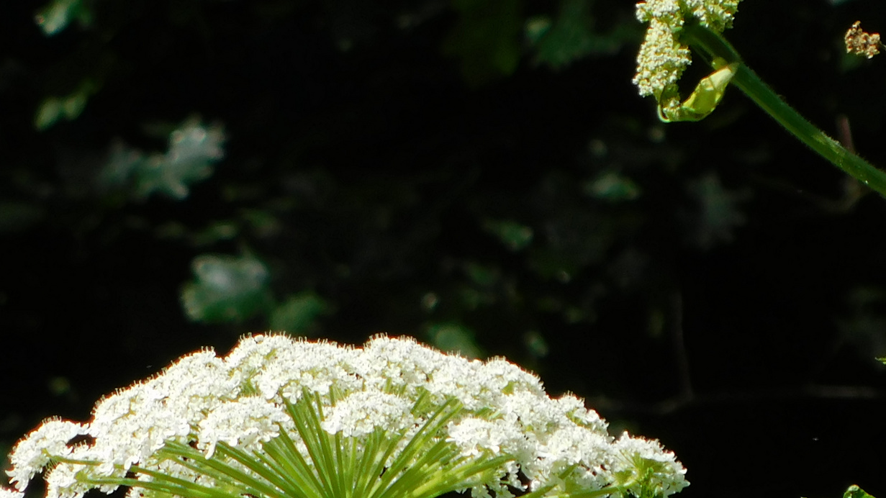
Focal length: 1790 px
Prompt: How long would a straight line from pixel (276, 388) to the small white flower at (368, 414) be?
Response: 5.7 cm.

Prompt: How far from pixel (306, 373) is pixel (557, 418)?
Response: 14.2 cm.

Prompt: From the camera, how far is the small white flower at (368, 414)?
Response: 95.5 cm.

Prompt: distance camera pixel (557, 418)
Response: 99.8 cm.

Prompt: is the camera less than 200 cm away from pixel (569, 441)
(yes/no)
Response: Yes.

